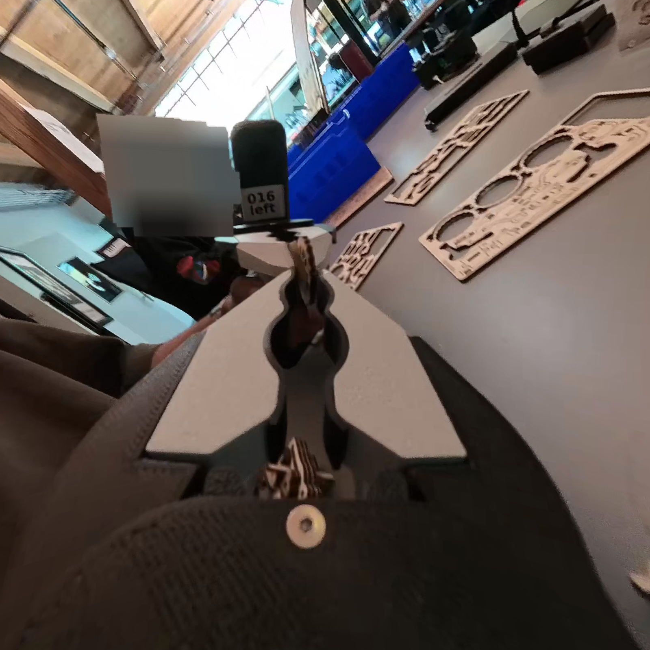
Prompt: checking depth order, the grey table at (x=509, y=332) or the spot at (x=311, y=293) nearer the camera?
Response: In the comparison between the grey table at (x=509, y=332) and the spot at (x=311, y=293), the closer to the camera is the spot at (x=311, y=293).

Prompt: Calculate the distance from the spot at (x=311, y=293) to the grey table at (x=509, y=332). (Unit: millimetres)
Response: Measured in 3D, the distance from the spot at (x=311, y=293) to the grey table at (x=509, y=332) is 109 mm.

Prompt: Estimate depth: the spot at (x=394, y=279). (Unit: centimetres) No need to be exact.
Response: The spot at (x=394, y=279) is at a depth of 30 cm.

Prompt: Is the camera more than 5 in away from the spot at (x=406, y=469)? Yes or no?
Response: no

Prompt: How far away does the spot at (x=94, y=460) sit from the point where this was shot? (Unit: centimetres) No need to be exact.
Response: Relative to the camera, the spot at (x=94, y=460) sits at a depth of 6 cm.

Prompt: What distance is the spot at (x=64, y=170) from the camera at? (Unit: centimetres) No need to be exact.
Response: The distance from the camera to the spot at (x=64, y=170) is 160 cm.

